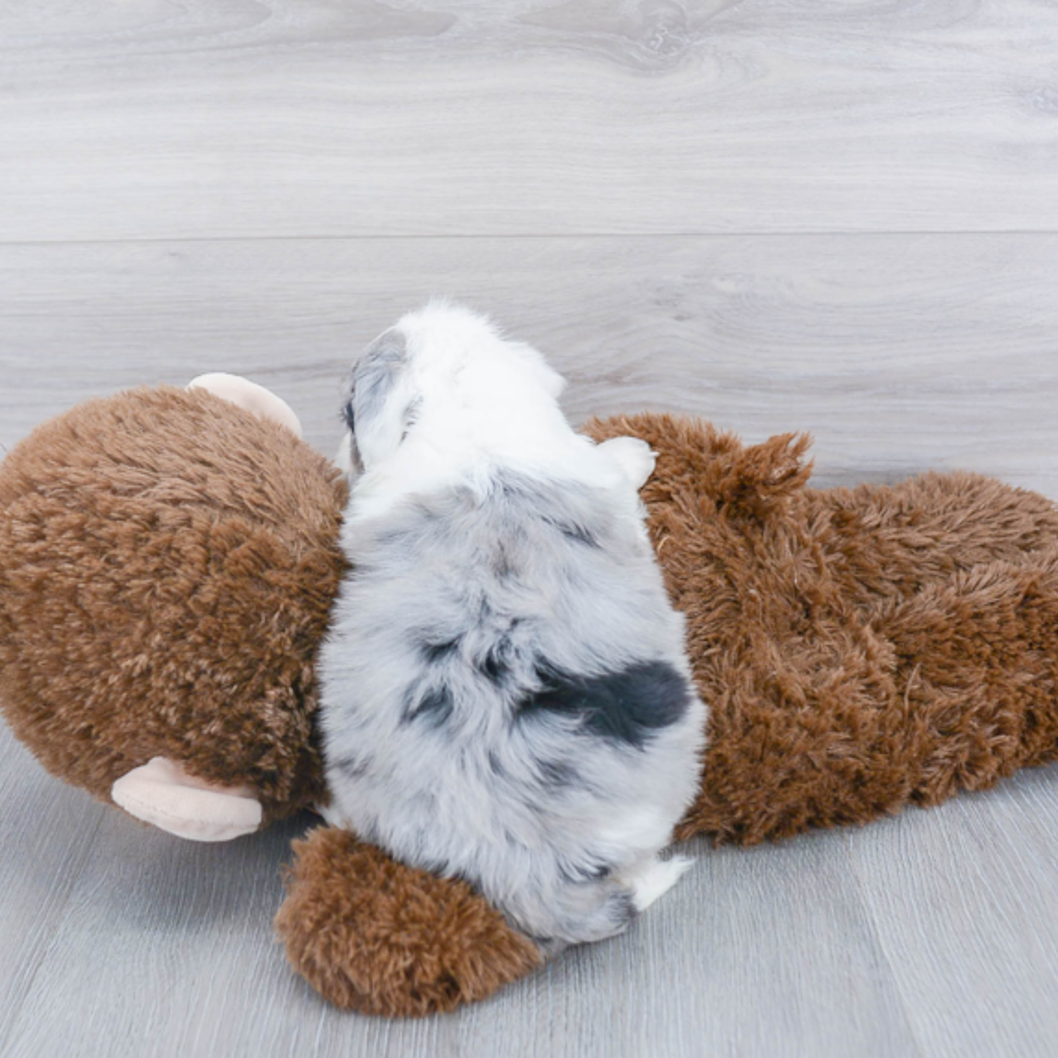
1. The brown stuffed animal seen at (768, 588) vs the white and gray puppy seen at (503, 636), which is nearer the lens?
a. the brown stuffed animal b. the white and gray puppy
b. the white and gray puppy
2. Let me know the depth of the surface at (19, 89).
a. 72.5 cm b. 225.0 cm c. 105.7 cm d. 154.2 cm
a. 72.5 cm
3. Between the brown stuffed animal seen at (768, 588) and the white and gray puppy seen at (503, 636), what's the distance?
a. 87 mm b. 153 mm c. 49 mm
b. 153 mm
